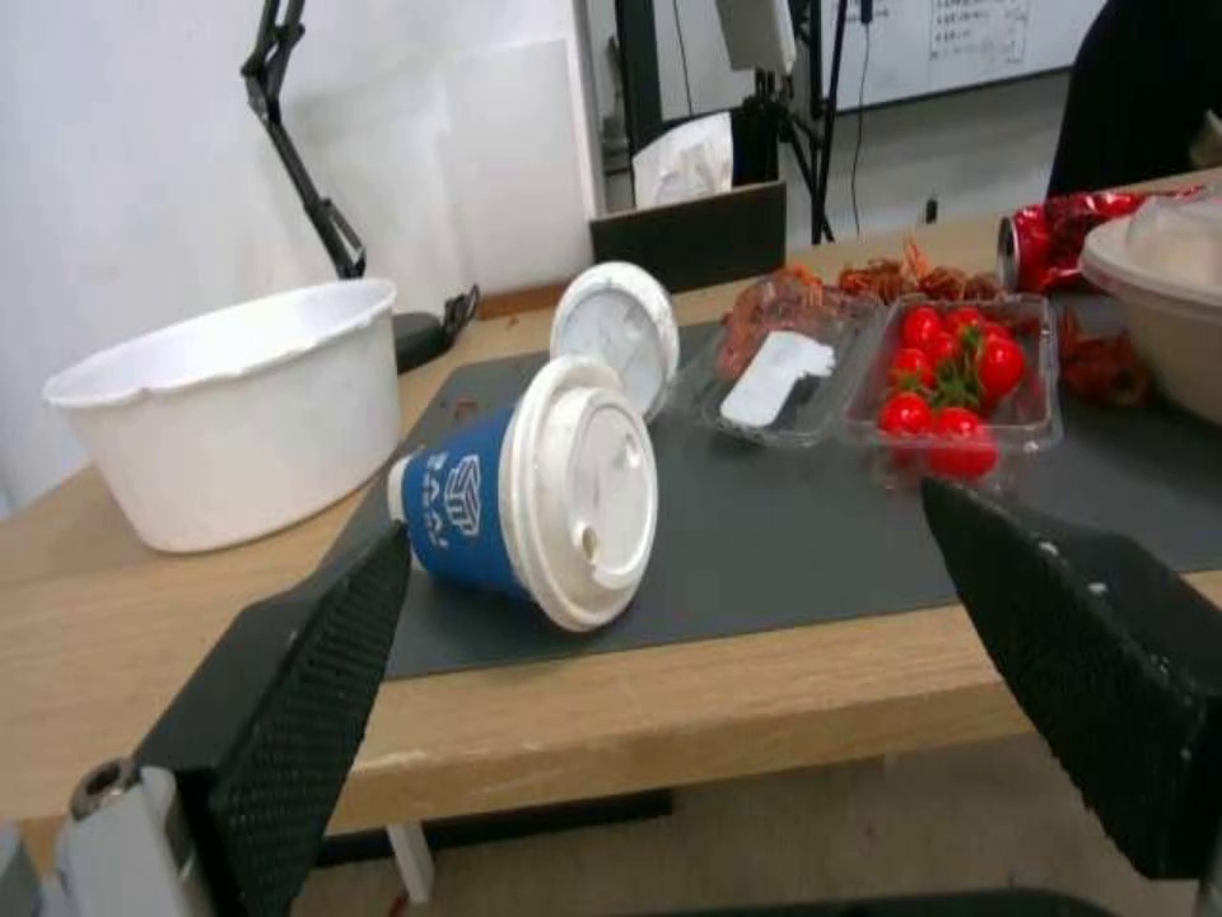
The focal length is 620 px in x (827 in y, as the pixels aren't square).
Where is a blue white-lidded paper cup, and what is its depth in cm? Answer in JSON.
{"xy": [532, 504], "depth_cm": 24.4}
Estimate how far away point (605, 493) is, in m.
0.268
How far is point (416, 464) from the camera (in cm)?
31.0
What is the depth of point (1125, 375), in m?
0.358
